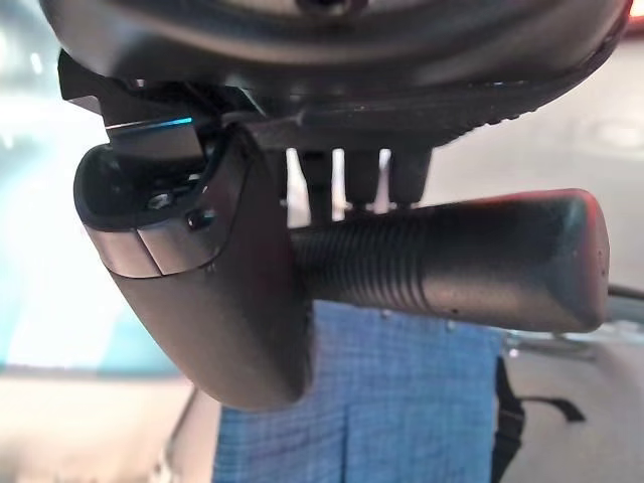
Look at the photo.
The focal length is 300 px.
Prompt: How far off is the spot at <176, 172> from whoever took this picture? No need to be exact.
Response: 6 centimeters

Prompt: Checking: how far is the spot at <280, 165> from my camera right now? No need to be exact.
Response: 10 centimeters

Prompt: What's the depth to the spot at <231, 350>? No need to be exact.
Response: 8 centimeters

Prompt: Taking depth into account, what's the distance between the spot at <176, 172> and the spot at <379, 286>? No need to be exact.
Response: 6 centimeters

